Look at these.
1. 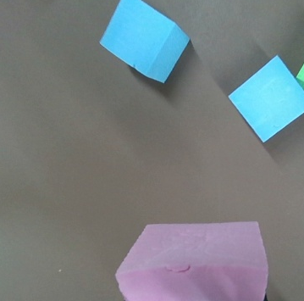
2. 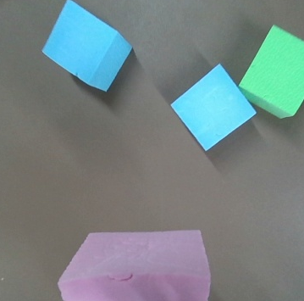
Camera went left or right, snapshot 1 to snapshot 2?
right
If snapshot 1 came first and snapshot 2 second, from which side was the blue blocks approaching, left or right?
right
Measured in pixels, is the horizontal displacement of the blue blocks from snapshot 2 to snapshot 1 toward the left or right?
right
